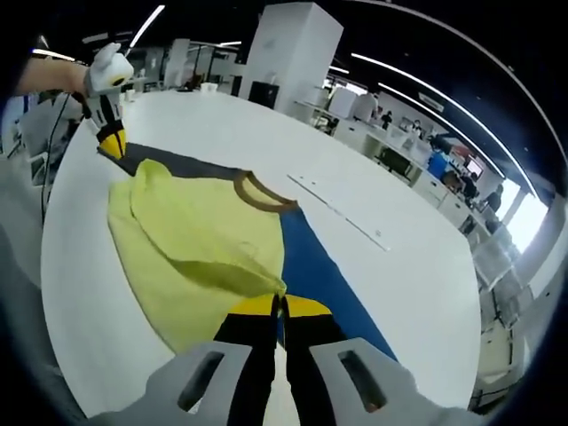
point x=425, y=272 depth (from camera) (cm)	31.9
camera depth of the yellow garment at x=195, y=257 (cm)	21.6
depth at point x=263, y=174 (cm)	42.8
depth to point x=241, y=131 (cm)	62.6
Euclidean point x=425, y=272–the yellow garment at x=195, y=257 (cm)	45.7
